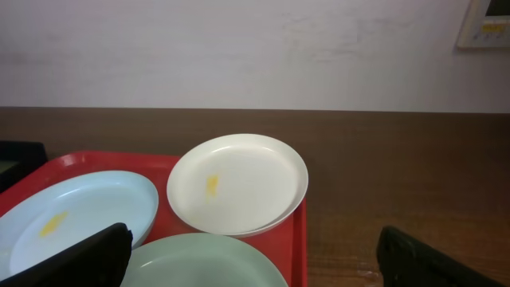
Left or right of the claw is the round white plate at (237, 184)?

left

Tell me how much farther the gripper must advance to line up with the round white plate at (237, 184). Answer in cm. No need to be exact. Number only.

23

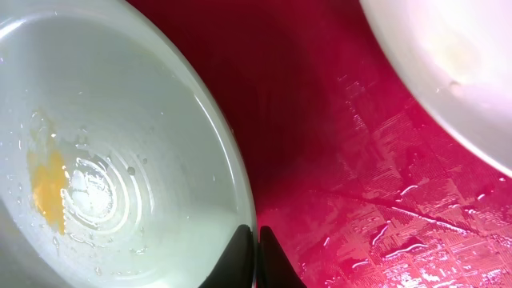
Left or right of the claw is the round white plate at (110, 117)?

left

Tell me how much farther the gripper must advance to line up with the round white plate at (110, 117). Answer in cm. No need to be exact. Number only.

4

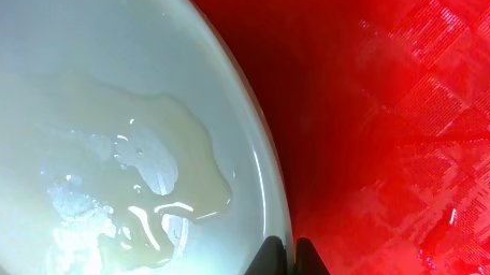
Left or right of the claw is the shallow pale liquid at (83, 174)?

left

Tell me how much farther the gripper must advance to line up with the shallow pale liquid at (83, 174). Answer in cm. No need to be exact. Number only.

3

